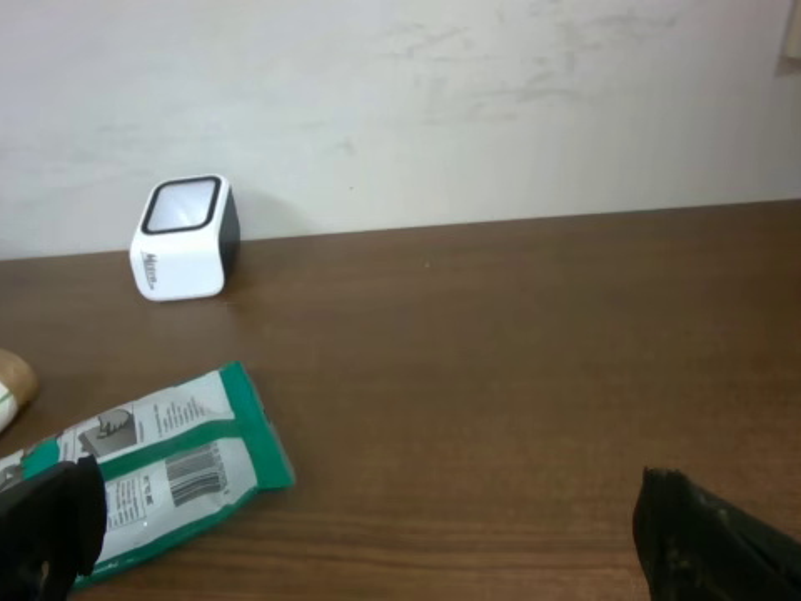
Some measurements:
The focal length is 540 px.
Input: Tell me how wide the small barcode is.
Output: around 3.0 centimetres
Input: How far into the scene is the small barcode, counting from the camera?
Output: around 31.1 centimetres
